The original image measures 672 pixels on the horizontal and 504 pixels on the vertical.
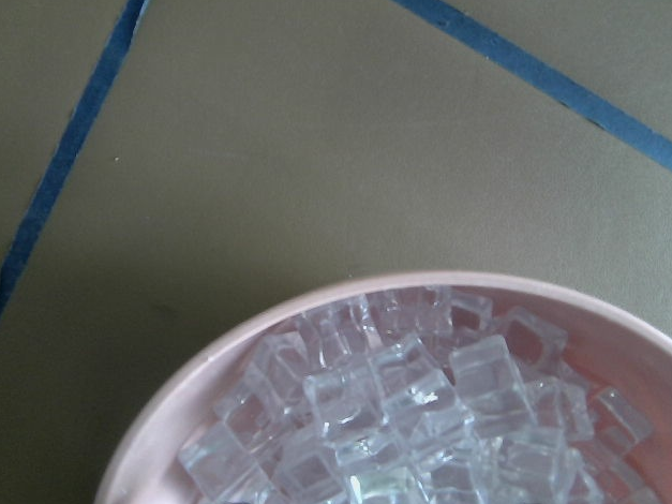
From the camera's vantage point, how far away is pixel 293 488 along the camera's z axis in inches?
7.21

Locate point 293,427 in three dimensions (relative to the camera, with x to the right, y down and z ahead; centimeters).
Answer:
(-1.5, 6.3, 17.8)

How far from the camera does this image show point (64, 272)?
22.8 cm

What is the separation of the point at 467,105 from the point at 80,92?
16.6cm

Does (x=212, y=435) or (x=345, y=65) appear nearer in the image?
(x=212, y=435)

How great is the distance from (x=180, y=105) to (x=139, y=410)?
14.4 centimetres

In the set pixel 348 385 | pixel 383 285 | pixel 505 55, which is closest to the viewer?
pixel 383 285

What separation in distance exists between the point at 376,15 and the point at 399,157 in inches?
2.30

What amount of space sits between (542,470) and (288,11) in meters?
0.194

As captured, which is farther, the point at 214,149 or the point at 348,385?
the point at 214,149

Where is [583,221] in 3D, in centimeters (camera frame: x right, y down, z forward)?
(10.8, -1.3, 21.6)

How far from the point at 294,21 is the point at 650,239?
18.0 centimetres

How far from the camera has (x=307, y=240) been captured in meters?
0.222

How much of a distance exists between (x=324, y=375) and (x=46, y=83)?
173 mm

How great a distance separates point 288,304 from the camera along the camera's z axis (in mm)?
126

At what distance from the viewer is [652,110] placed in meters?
0.207

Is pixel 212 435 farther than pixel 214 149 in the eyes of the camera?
No

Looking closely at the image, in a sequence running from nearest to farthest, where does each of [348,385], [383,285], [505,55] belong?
[383,285] → [348,385] → [505,55]

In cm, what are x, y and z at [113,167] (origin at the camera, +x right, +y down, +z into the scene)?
(-9.8, -3.7, 21.9)

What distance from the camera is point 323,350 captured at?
17.1 cm

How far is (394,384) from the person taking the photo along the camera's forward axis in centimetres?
16.1

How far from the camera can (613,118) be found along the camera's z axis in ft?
0.682

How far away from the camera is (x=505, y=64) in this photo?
0.206 meters
